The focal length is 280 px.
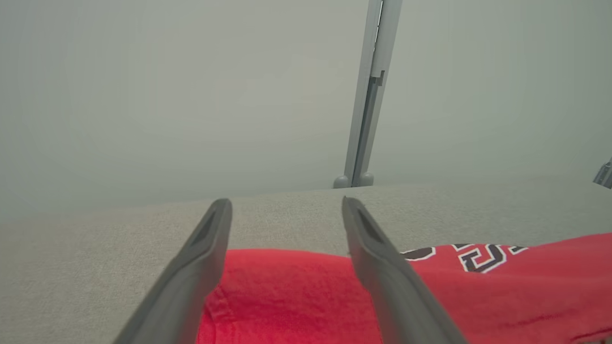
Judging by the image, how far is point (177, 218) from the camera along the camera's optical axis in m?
0.34

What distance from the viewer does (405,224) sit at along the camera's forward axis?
1.143 ft

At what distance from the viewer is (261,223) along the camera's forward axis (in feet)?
1.11

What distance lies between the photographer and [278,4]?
540 millimetres

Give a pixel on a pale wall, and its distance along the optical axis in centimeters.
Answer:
[99,72], 49.9 centimeters

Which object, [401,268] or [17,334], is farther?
[17,334]

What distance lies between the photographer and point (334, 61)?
2.027ft

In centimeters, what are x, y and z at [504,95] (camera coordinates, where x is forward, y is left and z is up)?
(77.0, -53.3, 20.4)

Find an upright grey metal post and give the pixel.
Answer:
[368,84]

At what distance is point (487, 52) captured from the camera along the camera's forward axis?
2.297 ft

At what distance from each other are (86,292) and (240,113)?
1.479ft

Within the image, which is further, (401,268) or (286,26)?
(286,26)

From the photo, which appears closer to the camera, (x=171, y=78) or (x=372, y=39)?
(x=171, y=78)

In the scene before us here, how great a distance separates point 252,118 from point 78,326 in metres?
0.49

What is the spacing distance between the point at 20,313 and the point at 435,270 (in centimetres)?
34.3

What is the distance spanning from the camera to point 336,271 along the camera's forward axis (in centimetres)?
19.9

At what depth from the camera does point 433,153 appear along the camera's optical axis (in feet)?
2.64

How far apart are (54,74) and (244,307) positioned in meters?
0.57

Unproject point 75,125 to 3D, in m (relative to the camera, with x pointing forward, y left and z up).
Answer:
(0.523, 0.458, 0.094)
